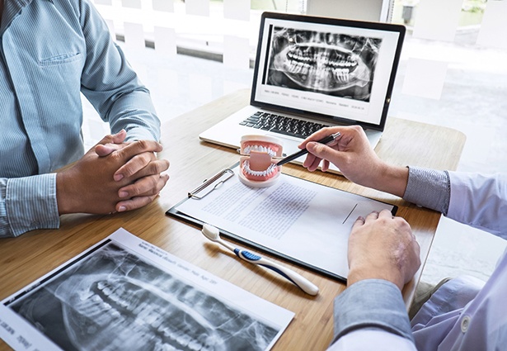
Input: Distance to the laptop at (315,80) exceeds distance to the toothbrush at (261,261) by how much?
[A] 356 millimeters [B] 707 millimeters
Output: A
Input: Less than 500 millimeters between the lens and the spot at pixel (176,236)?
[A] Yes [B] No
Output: B
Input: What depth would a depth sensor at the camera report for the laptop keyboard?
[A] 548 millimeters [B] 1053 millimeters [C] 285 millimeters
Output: B
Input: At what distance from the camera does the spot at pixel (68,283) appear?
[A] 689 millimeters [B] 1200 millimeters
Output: A
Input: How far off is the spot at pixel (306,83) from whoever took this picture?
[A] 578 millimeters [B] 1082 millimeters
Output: B
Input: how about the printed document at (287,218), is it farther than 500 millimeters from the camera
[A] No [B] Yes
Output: B
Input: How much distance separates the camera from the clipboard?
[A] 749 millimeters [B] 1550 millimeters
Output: A
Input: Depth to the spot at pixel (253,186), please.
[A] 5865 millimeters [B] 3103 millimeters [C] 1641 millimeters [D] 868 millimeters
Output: D
